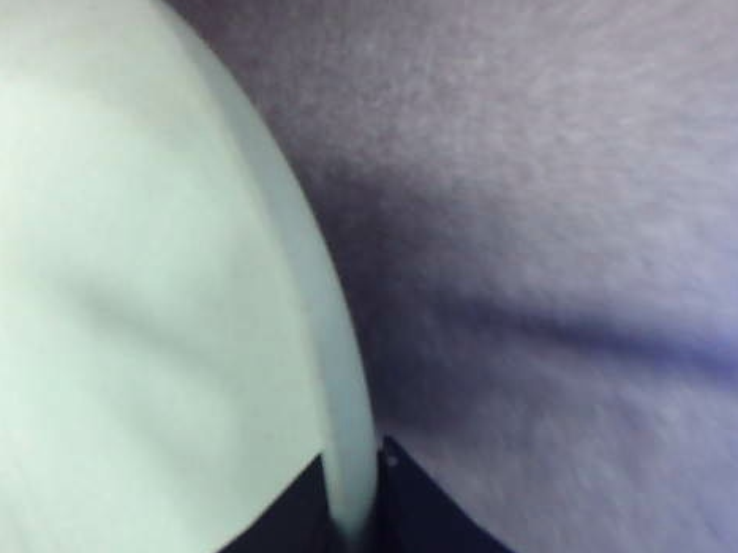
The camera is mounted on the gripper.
[request] Estimate the distance from the camera to the point at (351, 67).
[reply] approx. 17.3 centimeters
[request] How far back from the lens is the point at (67, 84)?
[reply] approx. 16.2 centimeters
[request] Depth estimate for the point at (52, 48), please.
[reply] approx. 15.8 centimeters
[request] What depth does the camera see the point at (313, 479) at?
[reply] approx. 10.9 centimeters
[request] Is the camera more than 7 centimeters away from the point at (640, 190)?
[reply] yes
[request] distance camera the point at (672, 343)
[reply] approx. 15.4 centimeters
